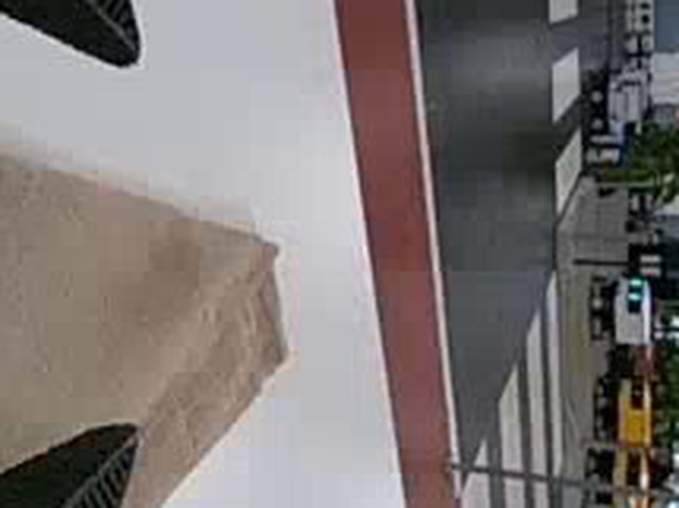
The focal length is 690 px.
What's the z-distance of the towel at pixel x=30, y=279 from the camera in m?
0.29 m
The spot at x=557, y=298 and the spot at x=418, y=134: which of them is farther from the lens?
the spot at x=557, y=298
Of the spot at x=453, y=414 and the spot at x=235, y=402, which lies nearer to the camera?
the spot at x=235, y=402
